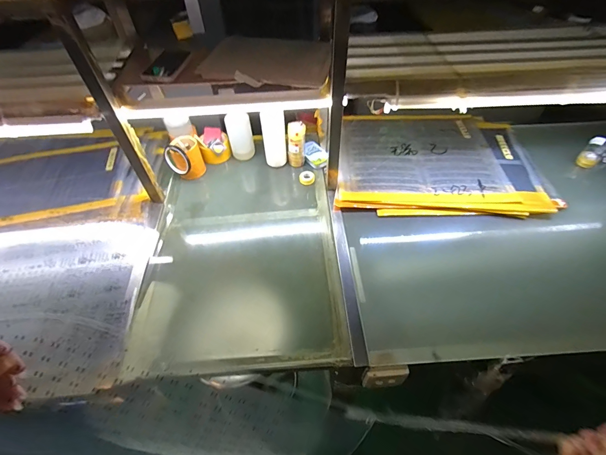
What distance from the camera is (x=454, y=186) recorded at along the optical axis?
92.8 centimetres

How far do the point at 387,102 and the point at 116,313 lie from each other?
2.548 feet

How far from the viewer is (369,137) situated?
1.08 meters

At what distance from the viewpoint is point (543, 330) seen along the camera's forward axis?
2.286 feet

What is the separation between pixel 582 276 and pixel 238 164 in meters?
1.04

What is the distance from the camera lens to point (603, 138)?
0.93 metres

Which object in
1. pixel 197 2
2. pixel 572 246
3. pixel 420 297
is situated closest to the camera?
pixel 420 297

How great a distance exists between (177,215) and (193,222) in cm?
5.6

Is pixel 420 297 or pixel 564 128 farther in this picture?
pixel 564 128

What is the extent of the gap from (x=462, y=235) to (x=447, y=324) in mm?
426

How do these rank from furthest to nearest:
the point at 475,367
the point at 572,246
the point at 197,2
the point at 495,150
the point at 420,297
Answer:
1. the point at 197,2
2. the point at 495,150
3. the point at 572,246
4. the point at 420,297
5. the point at 475,367

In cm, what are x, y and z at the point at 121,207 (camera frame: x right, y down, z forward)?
(-50.6, -5.6, 88.5)

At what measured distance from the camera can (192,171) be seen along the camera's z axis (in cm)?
95.7

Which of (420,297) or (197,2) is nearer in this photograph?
(420,297)

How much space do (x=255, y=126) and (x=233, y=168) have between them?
0.528 ft

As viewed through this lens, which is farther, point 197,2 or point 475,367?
point 197,2

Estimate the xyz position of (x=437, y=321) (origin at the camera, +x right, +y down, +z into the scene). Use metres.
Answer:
(0.318, 0.222, 0.752)

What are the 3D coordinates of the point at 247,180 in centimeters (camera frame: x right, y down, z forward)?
(-18.3, -15.5, 103.5)

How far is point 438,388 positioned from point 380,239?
554 millimetres

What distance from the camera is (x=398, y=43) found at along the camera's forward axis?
84.7 cm

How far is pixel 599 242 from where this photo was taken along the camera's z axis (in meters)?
0.86

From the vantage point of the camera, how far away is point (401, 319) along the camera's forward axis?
774 millimetres

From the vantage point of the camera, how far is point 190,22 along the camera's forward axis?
159.2 cm
